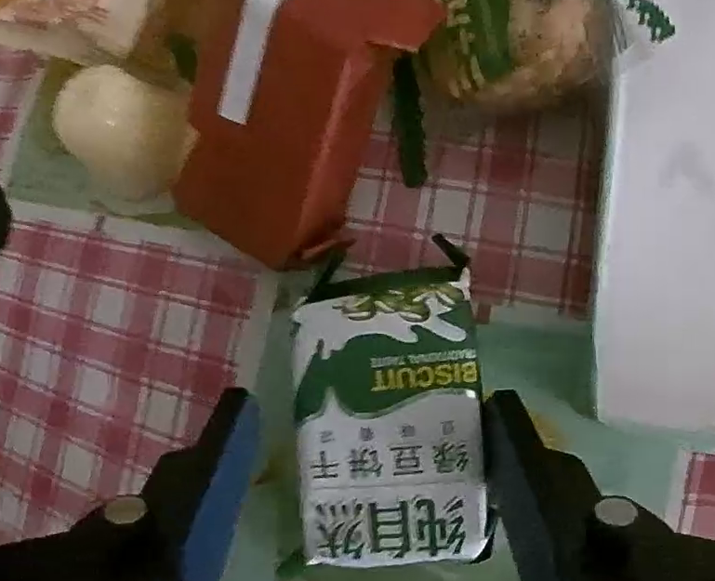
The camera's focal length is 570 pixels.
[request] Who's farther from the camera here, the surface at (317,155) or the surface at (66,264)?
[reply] surface at (66,264)
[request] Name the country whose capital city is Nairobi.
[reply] Kenya
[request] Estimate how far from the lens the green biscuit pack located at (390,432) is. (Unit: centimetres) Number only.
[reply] 11.7
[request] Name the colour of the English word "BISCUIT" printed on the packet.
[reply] Yellow
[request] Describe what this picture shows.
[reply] A gripper is positioned around a small packet on a checked tablecloth, with a box, a pale round item and other food packages nearby.
